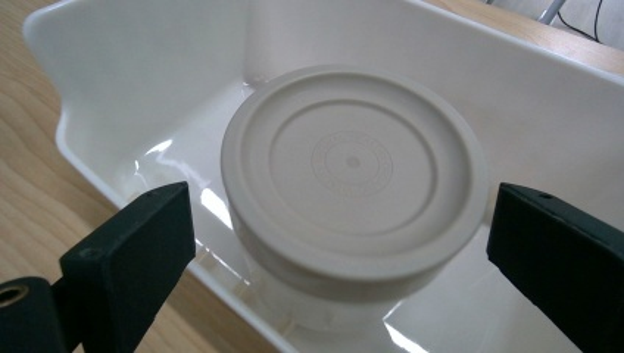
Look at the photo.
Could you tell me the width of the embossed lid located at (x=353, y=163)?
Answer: 0.076 metres
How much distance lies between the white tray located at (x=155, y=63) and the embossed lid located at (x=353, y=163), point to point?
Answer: 0.137 metres
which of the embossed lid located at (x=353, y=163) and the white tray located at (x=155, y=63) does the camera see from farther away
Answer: the white tray
